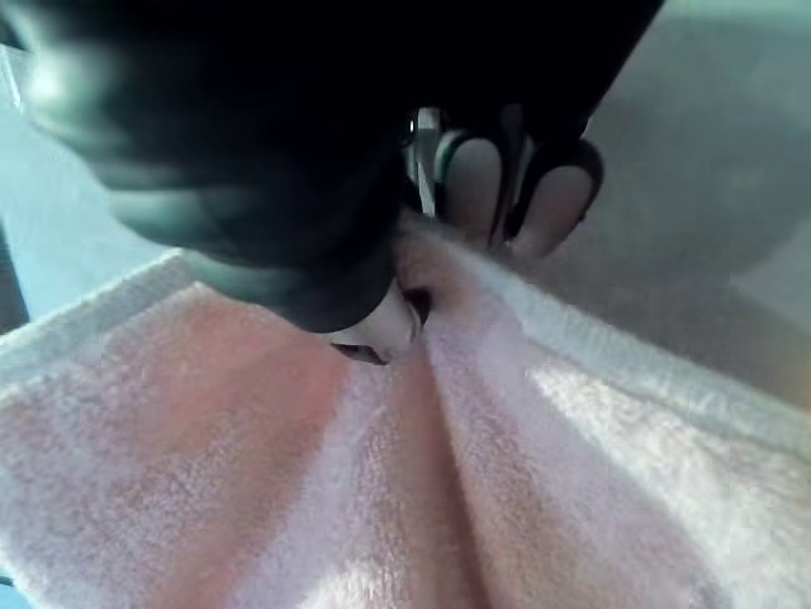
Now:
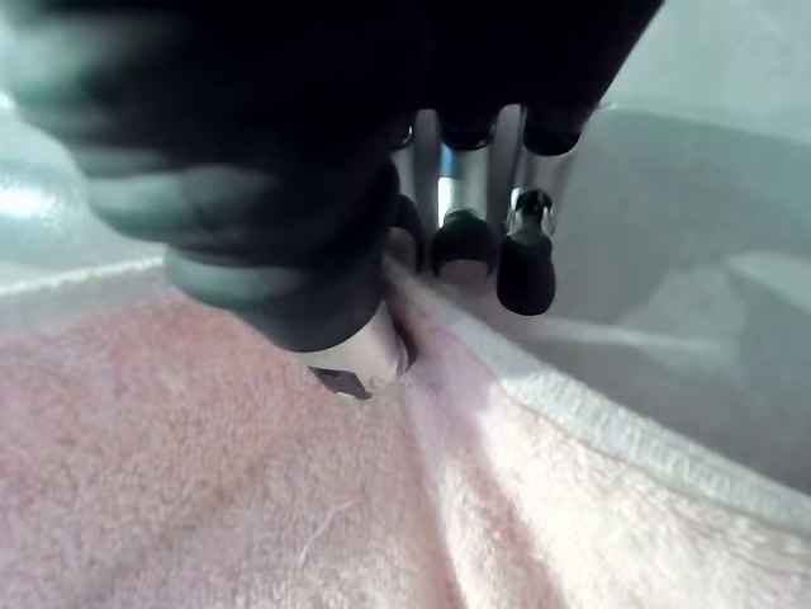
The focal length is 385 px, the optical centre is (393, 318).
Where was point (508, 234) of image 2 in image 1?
moved
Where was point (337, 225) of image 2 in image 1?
on the gripper
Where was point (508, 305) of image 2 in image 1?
moved
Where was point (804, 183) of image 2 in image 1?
out of view
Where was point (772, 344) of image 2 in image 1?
out of view
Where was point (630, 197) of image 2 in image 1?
out of view
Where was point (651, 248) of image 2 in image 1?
out of view
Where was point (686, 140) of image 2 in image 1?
out of view
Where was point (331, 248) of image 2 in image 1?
on the gripper
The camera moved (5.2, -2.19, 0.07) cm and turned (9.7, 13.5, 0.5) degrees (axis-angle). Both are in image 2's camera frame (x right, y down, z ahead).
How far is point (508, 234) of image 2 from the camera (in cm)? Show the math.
In image 1: it moved, so can't triangulate
Depth ≈ 11.6 cm
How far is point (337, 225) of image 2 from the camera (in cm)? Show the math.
In image 1: it moves with the camera, so can't triangulate
Depth ≈ 6.2 cm
